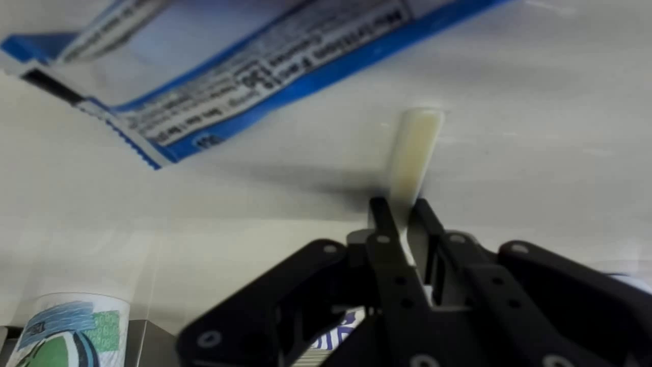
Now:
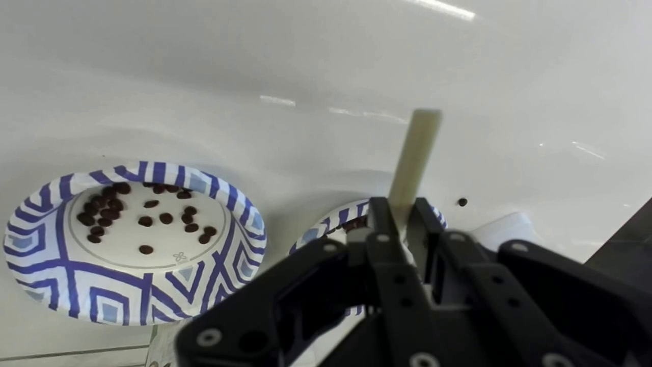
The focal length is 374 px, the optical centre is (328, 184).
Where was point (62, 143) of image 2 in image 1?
hidden
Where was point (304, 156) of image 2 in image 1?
hidden
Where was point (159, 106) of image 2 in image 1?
hidden
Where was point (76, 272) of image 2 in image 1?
hidden
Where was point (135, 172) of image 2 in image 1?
hidden
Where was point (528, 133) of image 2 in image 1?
out of view
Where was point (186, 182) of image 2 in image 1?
hidden
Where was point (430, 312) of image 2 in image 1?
on the gripper
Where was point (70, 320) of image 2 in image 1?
hidden
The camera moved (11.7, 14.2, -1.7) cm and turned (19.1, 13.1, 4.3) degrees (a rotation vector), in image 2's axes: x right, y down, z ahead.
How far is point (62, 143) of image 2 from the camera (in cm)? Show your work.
Match in image 1: hidden, so can't triangulate
Depth by eye ≈ 21.5 cm
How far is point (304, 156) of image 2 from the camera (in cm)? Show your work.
Match in image 1: hidden, so can't triangulate
Depth by eye ≈ 26.6 cm
